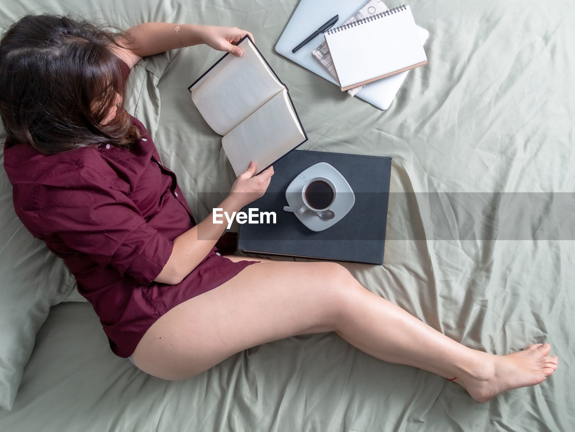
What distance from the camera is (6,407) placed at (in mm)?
892

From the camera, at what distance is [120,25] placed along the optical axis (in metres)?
1.05

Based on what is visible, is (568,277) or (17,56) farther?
(568,277)

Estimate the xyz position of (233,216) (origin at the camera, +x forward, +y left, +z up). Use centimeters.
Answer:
(97, 12, 0)

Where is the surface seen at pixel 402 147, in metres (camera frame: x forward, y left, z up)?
(0.97, -0.26, 0.16)

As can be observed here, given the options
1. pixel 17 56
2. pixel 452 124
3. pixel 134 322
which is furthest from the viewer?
pixel 452 124

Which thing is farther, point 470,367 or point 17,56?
point 470,367

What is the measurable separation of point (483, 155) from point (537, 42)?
0.30m

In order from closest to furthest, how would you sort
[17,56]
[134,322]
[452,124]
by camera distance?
[17,56] → [134,322] → [452,124]

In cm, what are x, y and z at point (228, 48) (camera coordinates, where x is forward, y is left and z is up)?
(93, 13, 36)

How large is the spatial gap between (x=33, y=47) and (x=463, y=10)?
2.95ft

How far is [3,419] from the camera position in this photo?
0.92 meters

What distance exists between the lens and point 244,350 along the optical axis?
91 cm

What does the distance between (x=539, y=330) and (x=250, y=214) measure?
25.6 inches

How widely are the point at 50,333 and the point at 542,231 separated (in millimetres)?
1090

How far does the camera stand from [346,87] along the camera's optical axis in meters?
0.98

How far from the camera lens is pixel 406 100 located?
99cm

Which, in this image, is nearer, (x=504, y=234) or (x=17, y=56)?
(x=17, y=56)

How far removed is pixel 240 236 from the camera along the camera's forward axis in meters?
0.96

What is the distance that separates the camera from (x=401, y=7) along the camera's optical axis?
99 centimetres

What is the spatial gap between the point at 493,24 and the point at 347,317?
2.46ft

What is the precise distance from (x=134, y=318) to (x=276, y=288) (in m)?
0.27

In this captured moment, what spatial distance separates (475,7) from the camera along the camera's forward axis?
1.00 meters
